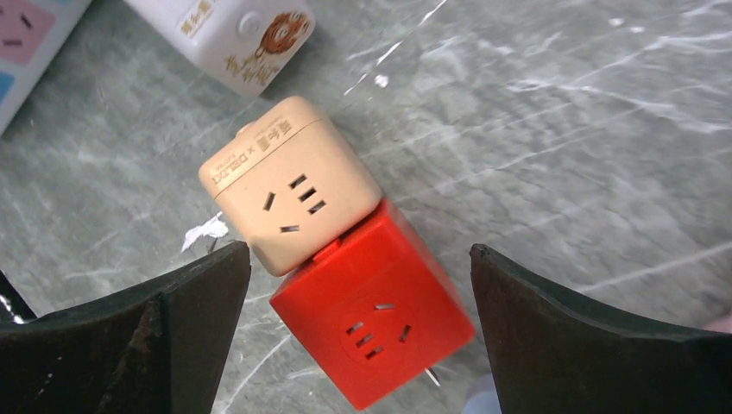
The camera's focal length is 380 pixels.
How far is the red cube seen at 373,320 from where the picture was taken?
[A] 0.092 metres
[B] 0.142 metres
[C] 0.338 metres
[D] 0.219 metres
[B]
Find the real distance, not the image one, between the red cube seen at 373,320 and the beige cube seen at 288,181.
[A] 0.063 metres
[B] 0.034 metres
[A]
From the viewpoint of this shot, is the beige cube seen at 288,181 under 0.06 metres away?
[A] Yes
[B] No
[B]
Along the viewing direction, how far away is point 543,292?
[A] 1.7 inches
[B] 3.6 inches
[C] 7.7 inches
[B]
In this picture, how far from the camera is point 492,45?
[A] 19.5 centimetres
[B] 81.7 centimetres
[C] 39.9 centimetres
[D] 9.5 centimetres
[A]
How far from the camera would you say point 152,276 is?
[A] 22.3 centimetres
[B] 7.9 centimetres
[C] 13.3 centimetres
[A]
